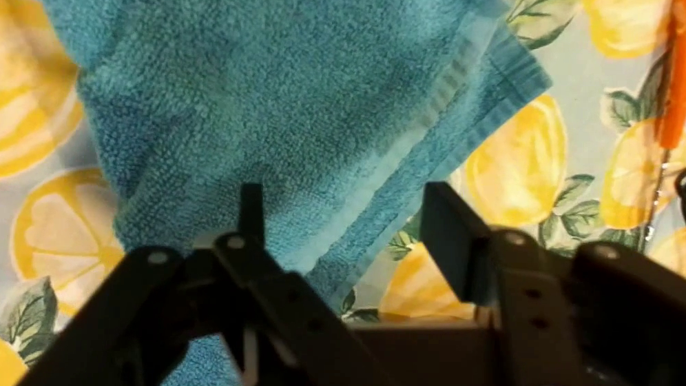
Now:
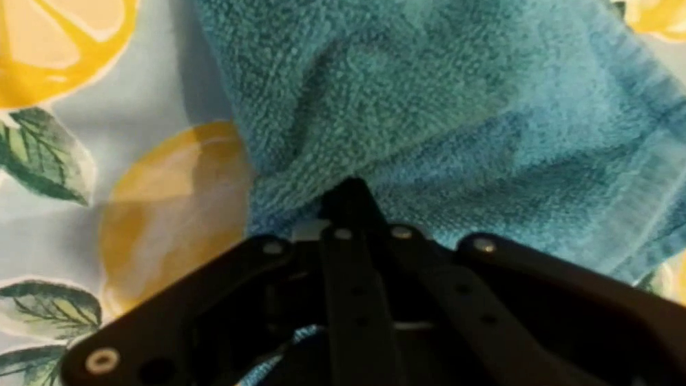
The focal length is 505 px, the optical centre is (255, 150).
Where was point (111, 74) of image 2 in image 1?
out of view
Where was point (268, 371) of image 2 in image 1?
on the gripper
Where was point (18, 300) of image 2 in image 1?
out of view
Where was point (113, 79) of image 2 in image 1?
out of view
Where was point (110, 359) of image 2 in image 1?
on the gripper
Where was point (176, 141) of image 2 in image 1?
out of view
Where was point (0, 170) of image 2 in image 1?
out of view
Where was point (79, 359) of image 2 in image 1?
on the gripper
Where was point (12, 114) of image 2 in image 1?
out of view
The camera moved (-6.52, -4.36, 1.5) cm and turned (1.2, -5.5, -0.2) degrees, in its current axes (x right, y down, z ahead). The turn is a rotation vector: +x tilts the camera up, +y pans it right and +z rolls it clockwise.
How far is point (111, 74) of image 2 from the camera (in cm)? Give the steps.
Same point in image 1: out of view, so can't triangulate
Depth ≈ 14.7 cm
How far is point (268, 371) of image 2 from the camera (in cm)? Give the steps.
Same point in image 1: it moves with the camera, so can't triangulate
Depth ≈ 8.7 cm
